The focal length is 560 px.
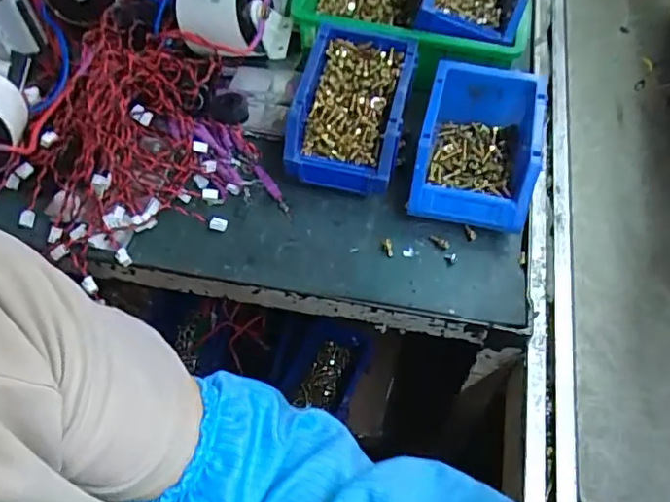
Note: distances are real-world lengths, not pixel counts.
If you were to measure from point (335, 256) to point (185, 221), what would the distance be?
0.481 ft

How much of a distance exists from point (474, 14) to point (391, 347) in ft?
1.53

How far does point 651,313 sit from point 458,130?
0.26m

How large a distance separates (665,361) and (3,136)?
2.017 ft

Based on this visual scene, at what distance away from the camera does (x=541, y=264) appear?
1.753ft

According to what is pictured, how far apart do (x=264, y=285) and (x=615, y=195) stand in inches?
15.15

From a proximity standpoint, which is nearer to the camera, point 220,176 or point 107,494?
point 107,494

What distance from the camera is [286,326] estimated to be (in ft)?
2.87

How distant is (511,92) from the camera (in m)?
0.57

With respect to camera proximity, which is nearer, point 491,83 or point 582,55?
point 491,83

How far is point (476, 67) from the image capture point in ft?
1.82

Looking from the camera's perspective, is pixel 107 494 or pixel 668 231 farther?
pixel 668 231

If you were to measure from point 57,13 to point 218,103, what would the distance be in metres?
0.21

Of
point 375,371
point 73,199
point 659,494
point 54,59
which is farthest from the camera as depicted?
point 375,371

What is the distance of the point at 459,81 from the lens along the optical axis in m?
0.56

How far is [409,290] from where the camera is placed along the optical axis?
49.1cm

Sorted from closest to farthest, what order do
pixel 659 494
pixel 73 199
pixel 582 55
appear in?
pixel 659 494 → pixel 73 199 → pixel 582 55

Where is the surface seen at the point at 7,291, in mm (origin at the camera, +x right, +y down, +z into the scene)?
(-124, 16, 217)

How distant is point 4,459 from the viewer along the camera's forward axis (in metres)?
0.20

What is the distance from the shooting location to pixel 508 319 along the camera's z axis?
18.46 inches

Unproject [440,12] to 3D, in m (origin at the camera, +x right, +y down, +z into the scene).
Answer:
(0.112, -0.249, 0.594)

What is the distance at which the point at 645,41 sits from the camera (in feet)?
2.45

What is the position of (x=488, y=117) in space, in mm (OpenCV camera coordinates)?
(163, -140, 591)
